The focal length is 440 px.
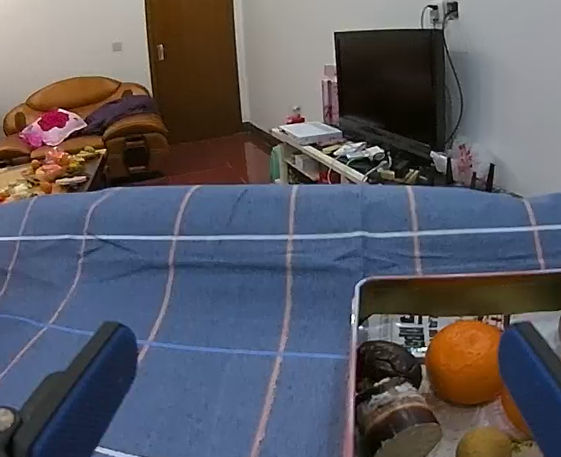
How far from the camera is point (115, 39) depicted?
3.724 m

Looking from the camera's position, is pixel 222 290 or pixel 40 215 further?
pixel 40 215

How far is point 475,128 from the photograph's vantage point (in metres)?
1.460

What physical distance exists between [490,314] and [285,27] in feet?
10.443

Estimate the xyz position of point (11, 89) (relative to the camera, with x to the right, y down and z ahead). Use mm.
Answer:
(-2632, -1276, 3480)

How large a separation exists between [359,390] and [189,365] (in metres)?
0.115

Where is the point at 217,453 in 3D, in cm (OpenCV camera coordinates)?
(-3.3, 11.2, 19.5)

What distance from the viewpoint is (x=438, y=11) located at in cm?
145.3

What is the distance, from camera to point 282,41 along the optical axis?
10.357 feet

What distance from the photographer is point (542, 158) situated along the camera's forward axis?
1186 millimetres

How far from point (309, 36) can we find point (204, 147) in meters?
1.729

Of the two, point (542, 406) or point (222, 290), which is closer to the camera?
point (542, 406)

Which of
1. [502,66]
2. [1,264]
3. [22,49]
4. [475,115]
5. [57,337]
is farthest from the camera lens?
[22,49]

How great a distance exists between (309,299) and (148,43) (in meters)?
4.203

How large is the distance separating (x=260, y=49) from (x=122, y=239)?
145.60 inches

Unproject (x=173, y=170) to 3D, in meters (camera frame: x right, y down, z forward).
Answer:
(-0.876, -0.464, 3.472)

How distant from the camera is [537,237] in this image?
0.897 feet

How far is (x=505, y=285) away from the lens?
0.241 m

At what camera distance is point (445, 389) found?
0.656 ft

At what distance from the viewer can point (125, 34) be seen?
3737mm

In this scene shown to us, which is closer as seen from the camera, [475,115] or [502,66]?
[502,66]

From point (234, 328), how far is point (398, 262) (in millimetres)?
120

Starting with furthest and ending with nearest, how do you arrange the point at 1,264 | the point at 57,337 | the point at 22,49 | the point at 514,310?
1. the point at 22,49
2. the point at 1,264
3. the point at 57,337
4. the point at 514,310
